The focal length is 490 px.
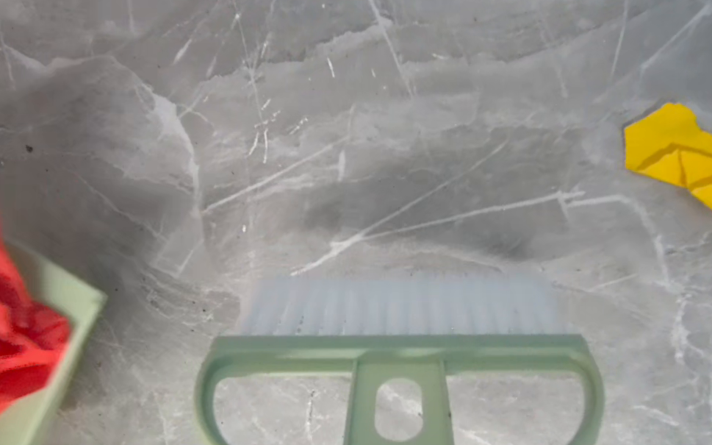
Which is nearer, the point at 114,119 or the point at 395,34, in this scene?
the point at 395,34

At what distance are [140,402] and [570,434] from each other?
18.7cm

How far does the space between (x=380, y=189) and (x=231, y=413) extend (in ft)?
0.367

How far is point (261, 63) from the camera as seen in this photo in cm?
21.9

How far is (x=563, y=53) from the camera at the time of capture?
18.4 centimetres

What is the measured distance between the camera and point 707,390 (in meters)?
0.162

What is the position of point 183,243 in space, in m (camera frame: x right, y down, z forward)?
(-0.075, 0.010, 0.225)

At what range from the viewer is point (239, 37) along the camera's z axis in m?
0.222

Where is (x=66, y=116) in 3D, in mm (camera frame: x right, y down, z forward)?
(-131, -43, 245)

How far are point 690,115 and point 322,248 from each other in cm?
14.3

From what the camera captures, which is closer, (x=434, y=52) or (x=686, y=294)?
(x=686, y=294)

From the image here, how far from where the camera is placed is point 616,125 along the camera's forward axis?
177mm

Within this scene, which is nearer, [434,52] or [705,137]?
[705,137]

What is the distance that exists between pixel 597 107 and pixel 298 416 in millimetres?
164

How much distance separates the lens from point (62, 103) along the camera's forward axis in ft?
0.807

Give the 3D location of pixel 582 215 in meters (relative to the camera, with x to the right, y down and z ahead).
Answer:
(0.084, -0.002, 0.178)

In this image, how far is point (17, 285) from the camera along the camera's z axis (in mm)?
171

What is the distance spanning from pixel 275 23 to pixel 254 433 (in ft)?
0.531

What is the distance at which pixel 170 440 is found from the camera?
0.222 meters

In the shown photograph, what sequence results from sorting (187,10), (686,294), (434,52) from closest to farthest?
(686,294)
(434,52)
(187,10)

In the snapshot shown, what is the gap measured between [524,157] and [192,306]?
0.496 ft

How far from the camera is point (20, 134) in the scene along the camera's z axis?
0.252 meters

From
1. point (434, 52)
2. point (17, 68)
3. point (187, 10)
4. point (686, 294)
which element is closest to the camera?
point (686, 294)
